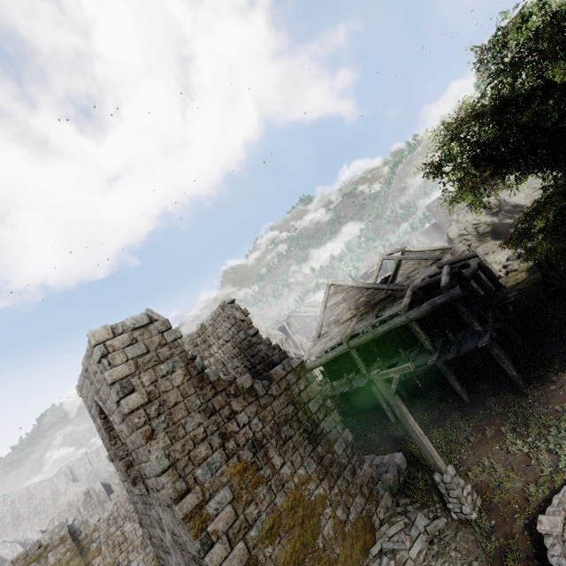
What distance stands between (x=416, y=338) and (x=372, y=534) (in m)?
10.5

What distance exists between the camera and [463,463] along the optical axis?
10.4 m

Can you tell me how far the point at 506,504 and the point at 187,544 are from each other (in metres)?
8.80

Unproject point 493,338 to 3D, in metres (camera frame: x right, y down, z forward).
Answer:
(9.02, 2.37, 12.16)

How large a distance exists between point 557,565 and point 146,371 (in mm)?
10154

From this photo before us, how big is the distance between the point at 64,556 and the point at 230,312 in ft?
70.7

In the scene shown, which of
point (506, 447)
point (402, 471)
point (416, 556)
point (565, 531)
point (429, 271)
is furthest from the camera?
point (429, 271)

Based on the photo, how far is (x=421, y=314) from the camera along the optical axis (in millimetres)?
14094

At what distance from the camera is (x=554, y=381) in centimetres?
1104

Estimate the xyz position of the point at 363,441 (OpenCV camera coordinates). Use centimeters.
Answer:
(479, 940, 1675)

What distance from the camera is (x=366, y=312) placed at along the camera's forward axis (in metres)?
18.7

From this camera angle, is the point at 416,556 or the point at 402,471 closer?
the point at 416,556

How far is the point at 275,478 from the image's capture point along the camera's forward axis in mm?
8406

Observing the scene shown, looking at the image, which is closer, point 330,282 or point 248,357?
point 248,357

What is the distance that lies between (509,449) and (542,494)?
184 centimetres

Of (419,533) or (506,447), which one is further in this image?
(506,447)

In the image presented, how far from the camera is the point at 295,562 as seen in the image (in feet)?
24.9

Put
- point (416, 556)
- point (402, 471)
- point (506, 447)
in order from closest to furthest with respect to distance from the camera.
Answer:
point (416, 556), point (506, 447), point (402, 471)

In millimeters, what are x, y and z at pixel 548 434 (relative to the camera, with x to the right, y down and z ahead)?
(8642, 4932, 9203)

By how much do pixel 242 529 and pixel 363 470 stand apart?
4.83 meters

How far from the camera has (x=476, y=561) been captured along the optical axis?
7305mm

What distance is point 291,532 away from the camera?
7895 mm

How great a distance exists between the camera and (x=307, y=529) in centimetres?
817
